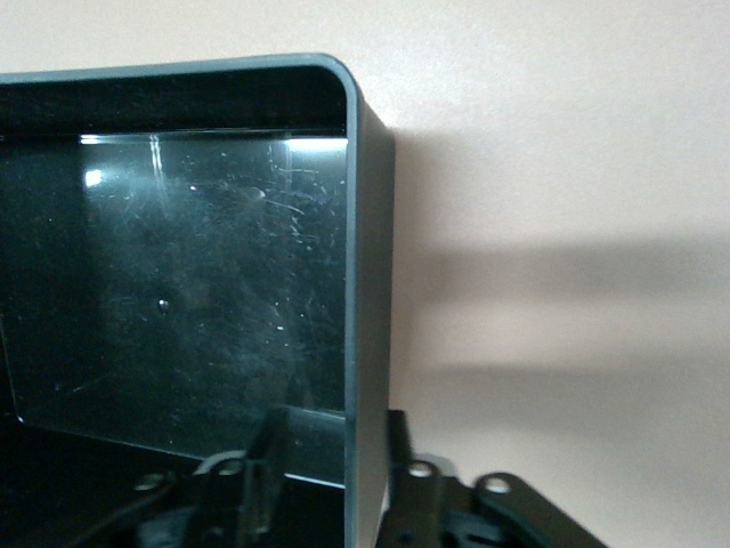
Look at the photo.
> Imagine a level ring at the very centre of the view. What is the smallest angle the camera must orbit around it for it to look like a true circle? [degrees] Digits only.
19
